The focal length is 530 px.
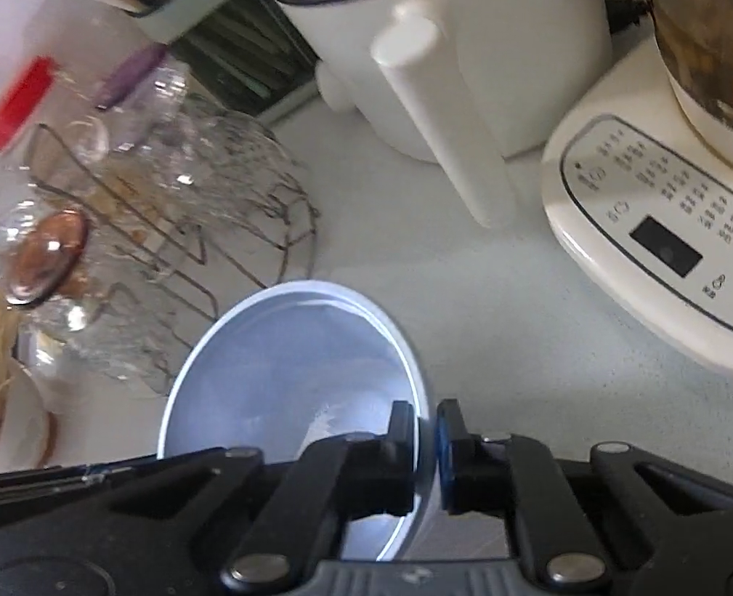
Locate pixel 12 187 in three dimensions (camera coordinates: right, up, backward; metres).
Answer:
(-0.383, 0.112, -0.476)

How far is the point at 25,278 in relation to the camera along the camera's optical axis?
0.228 meters

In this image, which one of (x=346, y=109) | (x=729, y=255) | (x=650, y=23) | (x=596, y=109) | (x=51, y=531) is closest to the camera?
(x=51, y=531)

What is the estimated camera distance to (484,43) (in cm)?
21.0

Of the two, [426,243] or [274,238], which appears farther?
[274,238]

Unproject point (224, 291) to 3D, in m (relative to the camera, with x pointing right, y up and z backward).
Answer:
(-0.092, 0.004, -0.340)

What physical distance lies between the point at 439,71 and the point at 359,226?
15.6 centimetres

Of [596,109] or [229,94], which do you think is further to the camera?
[229,94]

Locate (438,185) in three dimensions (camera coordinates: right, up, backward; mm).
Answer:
(42, 66, -307)

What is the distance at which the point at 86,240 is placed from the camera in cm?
22.5

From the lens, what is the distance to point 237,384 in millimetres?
195

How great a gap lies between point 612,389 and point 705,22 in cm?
15.6

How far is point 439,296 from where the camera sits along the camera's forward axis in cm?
27.5

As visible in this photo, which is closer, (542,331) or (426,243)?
(542,331)

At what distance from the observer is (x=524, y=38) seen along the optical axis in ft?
0.699

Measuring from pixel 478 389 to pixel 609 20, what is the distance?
230mm

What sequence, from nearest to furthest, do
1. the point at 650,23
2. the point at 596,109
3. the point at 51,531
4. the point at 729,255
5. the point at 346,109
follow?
the point at 51,531
the point at 729,255
the point at 596,109
the point at 650,23
the point at 346,109

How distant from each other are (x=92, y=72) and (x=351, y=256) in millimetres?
275

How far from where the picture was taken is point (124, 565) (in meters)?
0.055

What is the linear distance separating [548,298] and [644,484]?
0.591ft

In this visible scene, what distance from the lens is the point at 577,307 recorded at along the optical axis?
0.236m

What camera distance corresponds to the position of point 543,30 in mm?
215

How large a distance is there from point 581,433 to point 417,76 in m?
0.159
